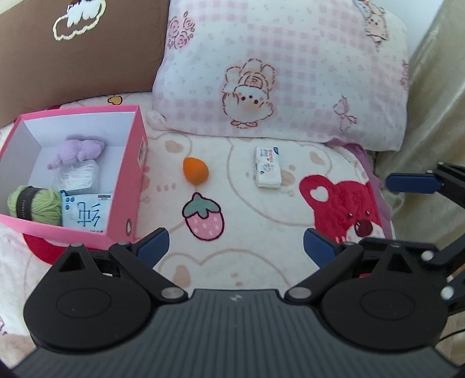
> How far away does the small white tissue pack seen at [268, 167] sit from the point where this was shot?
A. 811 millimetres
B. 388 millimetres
B
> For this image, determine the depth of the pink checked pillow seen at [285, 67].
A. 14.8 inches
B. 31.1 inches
A
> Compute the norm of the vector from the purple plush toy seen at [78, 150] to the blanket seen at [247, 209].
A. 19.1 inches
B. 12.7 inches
B
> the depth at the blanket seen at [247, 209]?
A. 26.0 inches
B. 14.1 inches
B
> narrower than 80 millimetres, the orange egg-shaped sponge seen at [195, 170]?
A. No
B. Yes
B
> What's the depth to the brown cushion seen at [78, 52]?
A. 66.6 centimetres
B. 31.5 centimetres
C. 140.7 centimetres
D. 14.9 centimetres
B
